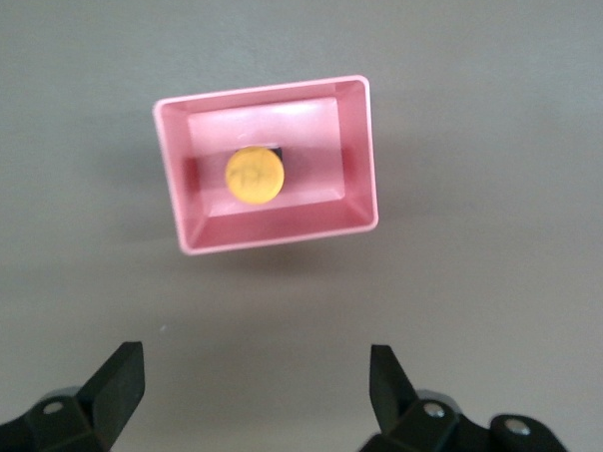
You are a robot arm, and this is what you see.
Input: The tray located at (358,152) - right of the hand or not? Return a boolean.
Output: True
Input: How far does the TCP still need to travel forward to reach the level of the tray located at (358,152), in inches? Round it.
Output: 6 inches
